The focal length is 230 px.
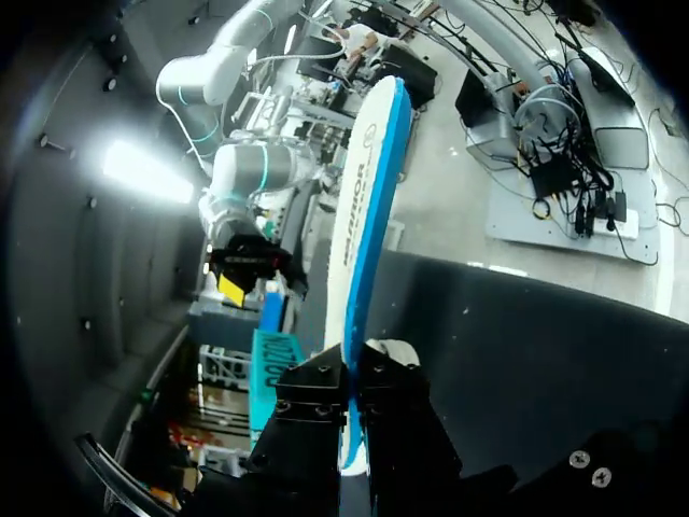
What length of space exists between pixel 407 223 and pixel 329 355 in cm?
157.5

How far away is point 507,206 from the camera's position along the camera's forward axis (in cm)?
77.7

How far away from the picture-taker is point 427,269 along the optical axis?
0.267m

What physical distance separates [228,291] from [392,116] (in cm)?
24.1

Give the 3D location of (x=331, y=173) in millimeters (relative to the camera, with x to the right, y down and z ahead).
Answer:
(-324, -1439, 3390)

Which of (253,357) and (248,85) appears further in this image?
(248,85)

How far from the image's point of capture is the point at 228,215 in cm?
35.0

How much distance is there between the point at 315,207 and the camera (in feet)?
4.471

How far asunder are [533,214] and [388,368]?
0.919 metres

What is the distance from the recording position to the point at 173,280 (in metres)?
3.923

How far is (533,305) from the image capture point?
0.136 meters

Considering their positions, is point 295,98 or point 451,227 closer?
point 451,227

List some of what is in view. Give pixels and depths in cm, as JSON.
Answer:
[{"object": "insole", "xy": [371, 194], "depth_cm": 7.6}]

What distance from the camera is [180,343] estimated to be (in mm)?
3672

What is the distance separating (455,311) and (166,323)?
527.0 cm

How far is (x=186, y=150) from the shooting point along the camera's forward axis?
8.797ft

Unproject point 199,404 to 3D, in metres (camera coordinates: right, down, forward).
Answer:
(-2.754, 2.522, 2.859)

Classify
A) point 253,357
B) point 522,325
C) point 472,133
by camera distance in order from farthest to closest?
1. point 472,133
2. point 253,357
3. point 522,325
